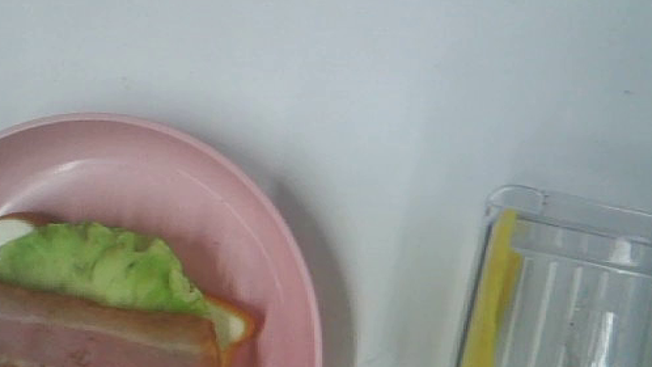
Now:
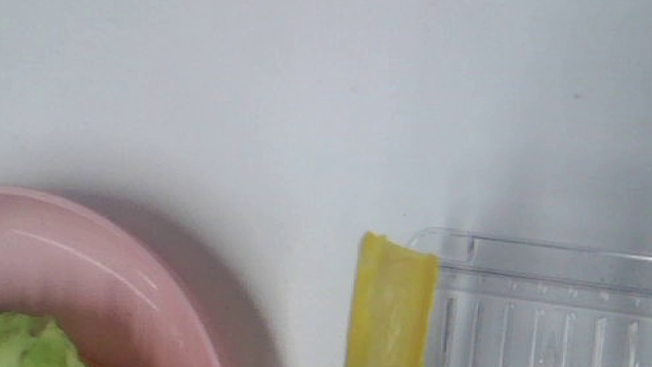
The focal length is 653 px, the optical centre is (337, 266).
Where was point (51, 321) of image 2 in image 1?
[157, 239]
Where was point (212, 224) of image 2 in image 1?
[296, 170]
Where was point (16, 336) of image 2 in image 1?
[121, 250]
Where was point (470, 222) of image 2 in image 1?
[525, 186]
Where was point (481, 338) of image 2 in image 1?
[526, 287]
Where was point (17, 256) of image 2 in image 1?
[116, 181]
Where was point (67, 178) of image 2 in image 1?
[165, 117]
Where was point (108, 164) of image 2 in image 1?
[204, 108]
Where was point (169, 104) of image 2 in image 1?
[266, 59]
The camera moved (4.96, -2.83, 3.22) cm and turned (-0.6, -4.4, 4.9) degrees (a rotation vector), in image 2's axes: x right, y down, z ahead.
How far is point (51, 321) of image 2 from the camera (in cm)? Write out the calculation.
Match in image 1: (157, 239)
Lens distortion: small
Without the rotation = (157, 239) rotated by (0.6, 4.4, -4.9) degrees = (208, 246)
Disparity in x = 208 − 51 = 157 px
Pixels from centre = 208 − 337 = -129 px
Depth = (focal length × move right − pixels from centre × move ahead) / disparity = (653 × 4.96 − (-129) × 3.22) / 157 = (3238.88 − (-415.38)) / 157 = 3654.26 / 157 = 23.3 cm
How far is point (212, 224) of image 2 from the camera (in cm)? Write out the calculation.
Match in image 1: (296, 170)
Lens distortion: small
Without the rotation = (296, 170) rotated by (0.6, 4.4, -4.9) degrees = (338, 165)
Disparity in x = 338 − 212 = 126 px
Pixels from centre = 338 − 337 = 1 px
Depth = (focal length × move right − pixels from centre × move ahead) / disparity = (653 × 4.96 − 1 × 3.22) / 126 = (3238.88 − 3.22) / 126 = 3235.66 / 126 = 25.7 cm
